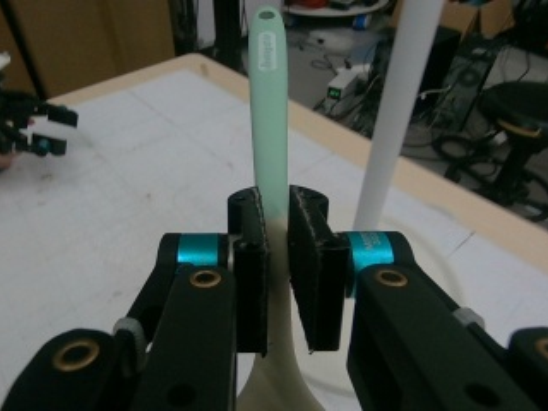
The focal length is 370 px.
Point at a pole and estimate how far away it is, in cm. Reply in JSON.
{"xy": [398, 103], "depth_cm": 22.6}
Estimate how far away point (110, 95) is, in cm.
68.3
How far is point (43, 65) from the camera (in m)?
1.756
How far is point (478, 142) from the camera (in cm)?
157.0
